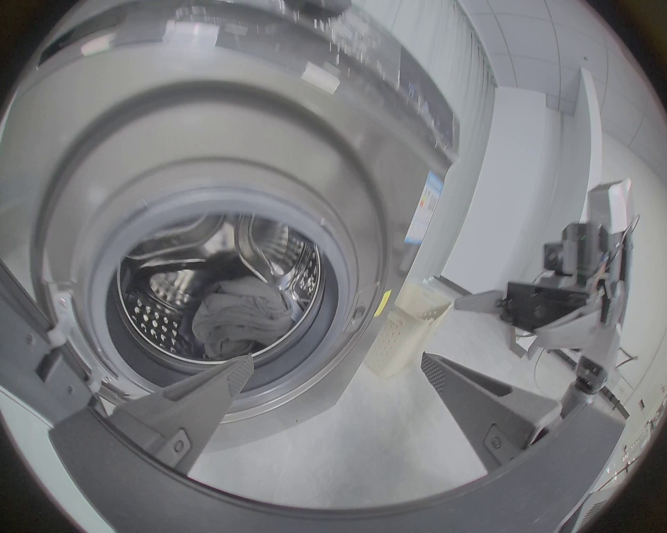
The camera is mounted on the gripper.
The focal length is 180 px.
### So how far away from us is the drum at (230, 292) in this picture (m)? Format: JSON
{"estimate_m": 0.322}

### Along the viewing direction, how far away is point (337, 227) (m)? Format: JSON
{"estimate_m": 0.192}

### What's the range from the camera to point (365, 283) (m)? Format: JSON
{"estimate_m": 0.269}

### Guess how far point (240, 325) is from the lens. Give it in m. Format: JSON
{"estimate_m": 0.292}

### Give me the difference in range between point (391, 409) and point (413, 241), the first being farther. Give it in m. Format: JSON
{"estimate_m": 0.277}

### So how far is the drum at (230, 292) from point (413, 241) (m)? Format: JSON
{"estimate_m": 0.349}

### What's the 3D distance point (391, 409) to point (337, 227) (m)? Format: JSON
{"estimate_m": 0.733}

### How far is point (240, 325) located from point (484, 177) (m)? Format: JSON
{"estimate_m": 2.686}

